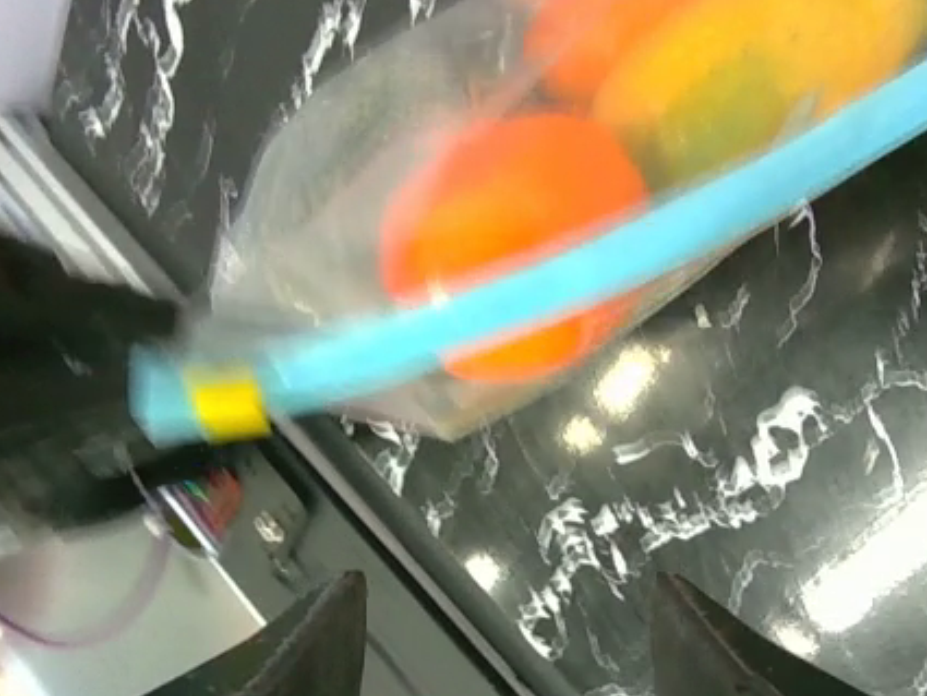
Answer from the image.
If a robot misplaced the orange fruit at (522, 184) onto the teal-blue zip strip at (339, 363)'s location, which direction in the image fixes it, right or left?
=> Right
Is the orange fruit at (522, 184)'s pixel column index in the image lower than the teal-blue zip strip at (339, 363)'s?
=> No
